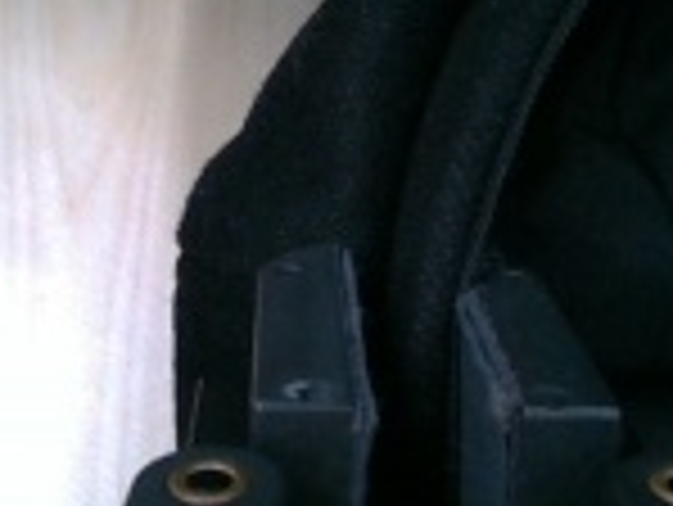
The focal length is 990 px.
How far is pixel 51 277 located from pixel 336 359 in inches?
6.30

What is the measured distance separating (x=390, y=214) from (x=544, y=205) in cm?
5.3

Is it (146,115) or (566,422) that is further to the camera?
(146,115)

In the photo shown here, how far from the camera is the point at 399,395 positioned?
94mm

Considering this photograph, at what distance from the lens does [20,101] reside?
0.247m

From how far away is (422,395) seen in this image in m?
0.093

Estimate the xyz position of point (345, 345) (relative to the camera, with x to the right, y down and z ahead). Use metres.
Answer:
(0.001, 0.008, 0.083)

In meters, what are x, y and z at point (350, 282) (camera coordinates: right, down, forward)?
(0.001, 0.003, 0.095)

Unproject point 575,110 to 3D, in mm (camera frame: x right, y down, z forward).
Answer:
(37, -22, 157)

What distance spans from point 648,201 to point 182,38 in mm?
146

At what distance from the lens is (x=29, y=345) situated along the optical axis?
0.719ft

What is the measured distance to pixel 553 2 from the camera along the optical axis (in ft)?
0.303

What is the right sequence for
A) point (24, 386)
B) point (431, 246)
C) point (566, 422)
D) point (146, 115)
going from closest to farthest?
point (566, 422)
point (431, 246)
point (24, 386)
point (146, 115)

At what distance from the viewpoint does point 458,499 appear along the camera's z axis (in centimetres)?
8.7

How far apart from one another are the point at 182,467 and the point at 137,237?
166 millimetres

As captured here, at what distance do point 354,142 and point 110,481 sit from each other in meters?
0.133

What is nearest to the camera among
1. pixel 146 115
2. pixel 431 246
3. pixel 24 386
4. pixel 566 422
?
pixel 566 422

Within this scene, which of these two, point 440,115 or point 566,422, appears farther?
point 440,115

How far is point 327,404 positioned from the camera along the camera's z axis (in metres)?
0.075

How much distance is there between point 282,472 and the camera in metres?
0.075

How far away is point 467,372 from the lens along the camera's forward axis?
86mm

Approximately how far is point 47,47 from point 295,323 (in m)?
0.191
